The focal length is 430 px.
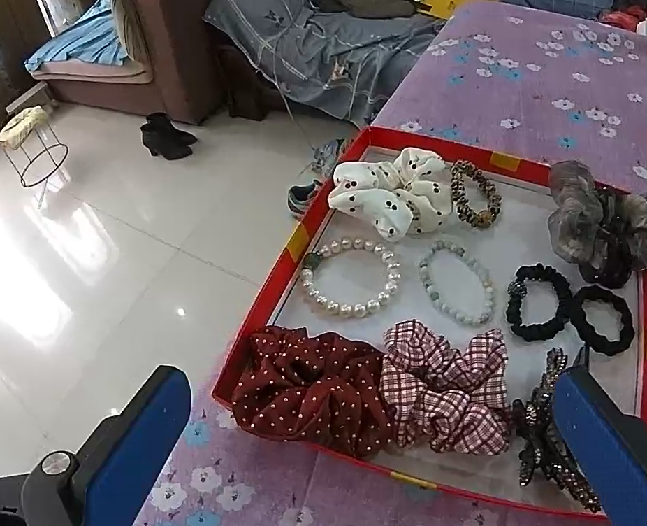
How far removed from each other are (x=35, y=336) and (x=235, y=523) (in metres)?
1.53

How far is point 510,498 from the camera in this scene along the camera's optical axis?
0.673 ft

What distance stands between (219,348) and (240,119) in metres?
1.11

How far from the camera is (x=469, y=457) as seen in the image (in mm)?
224

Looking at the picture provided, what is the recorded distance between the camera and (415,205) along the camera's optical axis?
309mm

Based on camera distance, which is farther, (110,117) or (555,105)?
(110,117)

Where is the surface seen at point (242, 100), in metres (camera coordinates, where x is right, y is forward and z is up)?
(-0.366, 1.768, 0.703)

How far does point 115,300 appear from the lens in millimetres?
1383

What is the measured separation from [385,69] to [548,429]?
4.202 ft

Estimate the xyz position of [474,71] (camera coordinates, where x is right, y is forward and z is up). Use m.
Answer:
(0.185, 0.474, 0.239)

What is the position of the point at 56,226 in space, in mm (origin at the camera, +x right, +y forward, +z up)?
(-1228, 1691, 148)

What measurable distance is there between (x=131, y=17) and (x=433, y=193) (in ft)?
5.65

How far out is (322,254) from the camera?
0.32 meters

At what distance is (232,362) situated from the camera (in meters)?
0.25

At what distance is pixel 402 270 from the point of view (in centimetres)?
30.6

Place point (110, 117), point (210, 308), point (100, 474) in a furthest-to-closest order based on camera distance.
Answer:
point (110, 117), point (210, 308), point (100, 474)

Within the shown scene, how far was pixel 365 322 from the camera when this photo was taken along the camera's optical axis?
0.937ft

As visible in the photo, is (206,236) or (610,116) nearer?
(610,116)

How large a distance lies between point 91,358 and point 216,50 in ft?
4.32

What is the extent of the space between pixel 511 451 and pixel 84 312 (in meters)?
1.51

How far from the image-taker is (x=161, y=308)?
1.33 m

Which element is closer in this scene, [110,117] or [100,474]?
[100,474]

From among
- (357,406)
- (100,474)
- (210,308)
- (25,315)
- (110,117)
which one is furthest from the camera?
(110,117)
